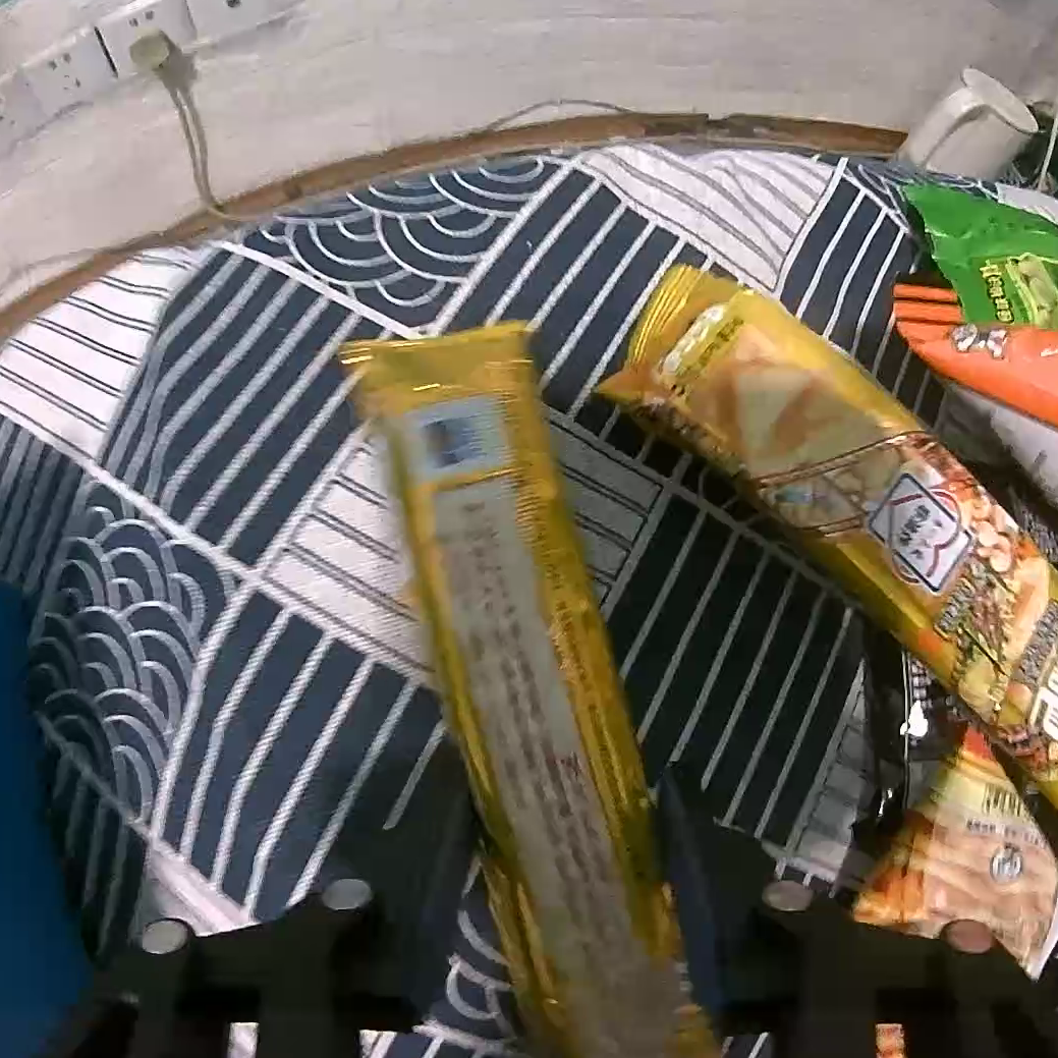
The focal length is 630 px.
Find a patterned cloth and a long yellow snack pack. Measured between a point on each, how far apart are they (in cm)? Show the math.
Patterned cloth: at (241, 500), depth ~ 13.2 cm
Long yellow snack pack: at (506, 622), depth ~ 11.1 cm
Difference across the image ~ 7.1 cm
Depth difference = 13.2 - 11.1 = 2.1 cm
Distance = sqrt(difference across the image**2 + depth difference**2) = sqrt(7.1**2 + 2.1**2) = 7.4 cm
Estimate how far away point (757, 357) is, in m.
0.123
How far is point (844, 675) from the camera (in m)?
0.161
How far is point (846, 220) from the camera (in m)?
0.171
